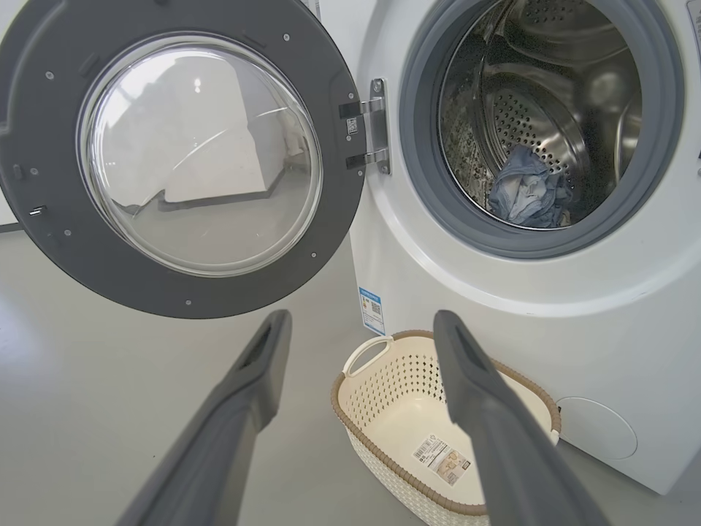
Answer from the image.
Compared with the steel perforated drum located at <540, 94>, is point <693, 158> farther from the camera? No.
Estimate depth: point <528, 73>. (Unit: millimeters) 615 millimeters.
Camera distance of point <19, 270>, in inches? 51.1 inches.
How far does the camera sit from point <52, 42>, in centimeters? 33.5 centimeters.
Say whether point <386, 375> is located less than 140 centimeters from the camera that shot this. Yes.
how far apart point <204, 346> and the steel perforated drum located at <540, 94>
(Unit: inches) 33.6 inches.
